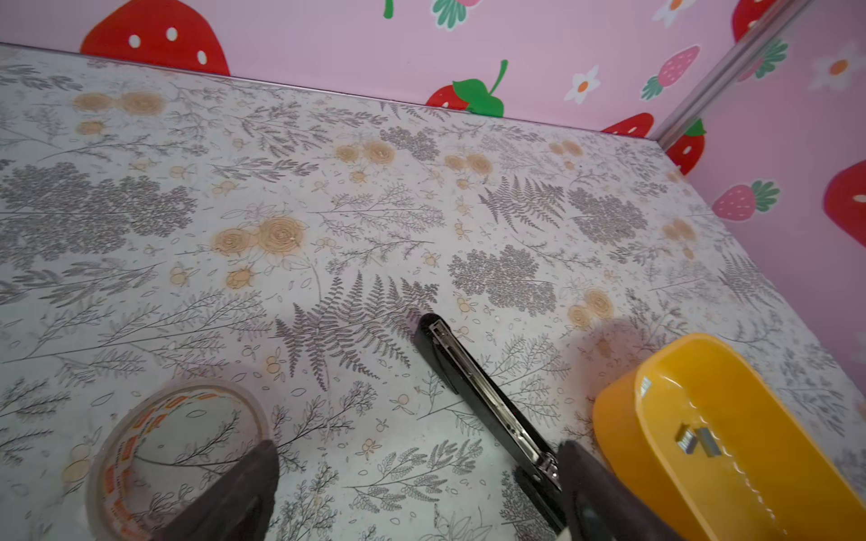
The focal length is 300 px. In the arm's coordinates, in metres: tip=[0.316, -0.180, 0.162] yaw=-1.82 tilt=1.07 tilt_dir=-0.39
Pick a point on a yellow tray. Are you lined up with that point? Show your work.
Yellow tray: pixel (765, 491)
Spot straight below the gripper: (364, 482)
Gap right in the picture ~ 0.378 m
Gap up in the picture ~ -0.008 m
Picture right, in the arm's axes = (cos(yaw), sin(yaw)) = (cos(-1.82), sin(-1.82)) = (-0.247, -0.969)
Picture up, in the arm's axes = (-sin(yaw), cos(yaw)) = (0.969, -0.247)
Move = gap right * picture right + gap up * picture up = 0.378 * (-0.247, -0.969) + (-0.008) * (0.969, -0.247) = (-0.101, -0.364) m
New position = tip + move = (0.316, -0.180) + (-0.101, -0.364) = (0.215, -0.544) m
Length of the move = sqrt((-0.101)**2 + (-0.364)**2) = 0.378 m
Lined up (within 0.02 m)? 0.378 >= 0.02, so no
